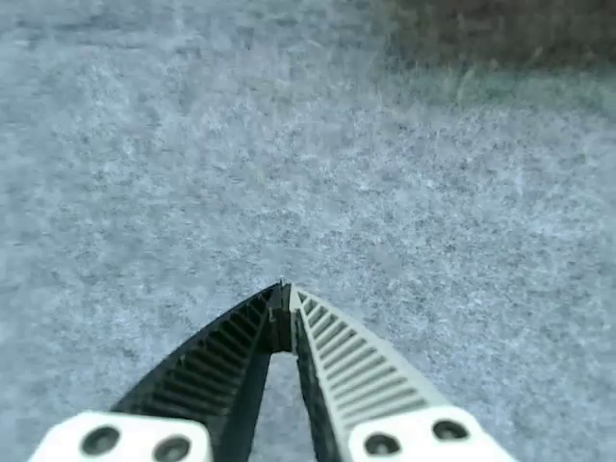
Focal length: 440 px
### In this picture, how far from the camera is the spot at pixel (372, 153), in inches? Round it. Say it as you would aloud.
six inches

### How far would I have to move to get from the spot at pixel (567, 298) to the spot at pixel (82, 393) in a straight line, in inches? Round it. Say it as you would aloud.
seven inches

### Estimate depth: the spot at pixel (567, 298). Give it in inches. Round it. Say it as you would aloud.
six inches

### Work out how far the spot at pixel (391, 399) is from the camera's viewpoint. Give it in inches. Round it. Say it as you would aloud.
three inches

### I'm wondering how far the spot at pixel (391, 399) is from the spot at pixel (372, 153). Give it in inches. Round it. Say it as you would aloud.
three inches

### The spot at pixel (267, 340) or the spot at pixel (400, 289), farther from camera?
the spot at pixel (400, 289)

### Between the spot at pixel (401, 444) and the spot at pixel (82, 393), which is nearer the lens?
the spot at pixel (401, 444)

